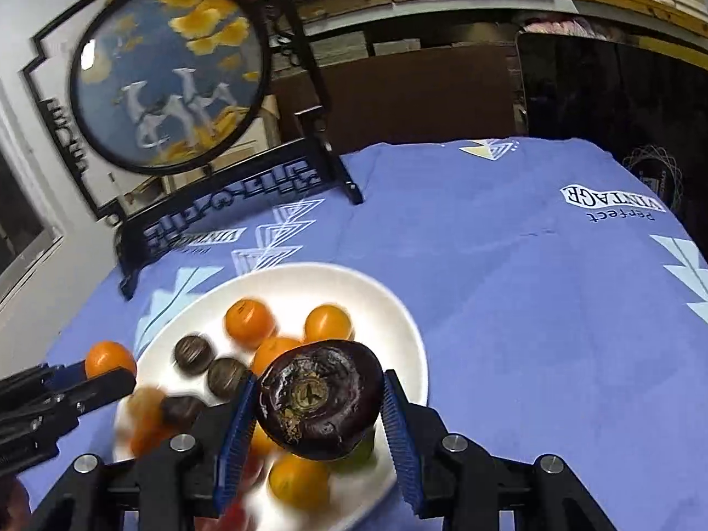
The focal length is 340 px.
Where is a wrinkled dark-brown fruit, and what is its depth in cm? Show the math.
Location: (319, 399)
Opposite edges: (259, 393), (381, 404)
Size in pixels = sqrt((381 - 259)^2 + (404 - 393)^2) = 122 px
Physical size: about 4.2 cm
Depth = focal length * physical size / size in pixels = 340 * 4.2 / 122 = 11.7 cm
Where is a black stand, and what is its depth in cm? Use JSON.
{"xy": [301, 166], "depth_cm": 49.5}
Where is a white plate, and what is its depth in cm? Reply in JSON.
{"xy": [292, 289], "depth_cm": 31.6}
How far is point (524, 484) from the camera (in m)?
0.063
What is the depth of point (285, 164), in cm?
48.7
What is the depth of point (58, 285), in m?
1.067
